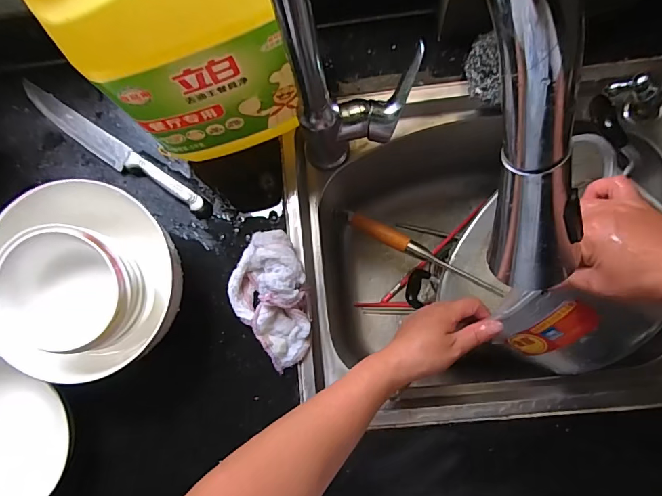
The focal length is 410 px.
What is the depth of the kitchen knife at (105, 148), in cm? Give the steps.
Opposite edges: (25, 91), (208, 214)
Physical span parallel to the image plane ≈ 26.6 cm
Span in the image = √((208 - 25)² + (214 - 91)²) = 220 px
Depth = focal length · physical span / span in the image = 410 · 26.6 / 220 = 49.6 cm
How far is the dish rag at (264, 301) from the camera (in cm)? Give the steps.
Opposite edges: (247, 245), (304, 358)
Physical span parallel to the image plane ≈ 14.3 cm
Span in the image = √((304 - 247)² + (358 - 245)²) = 127 px
Depth = focal length · physical span / span in the image = 410 · 14.3 / 127 = 46.2 cm
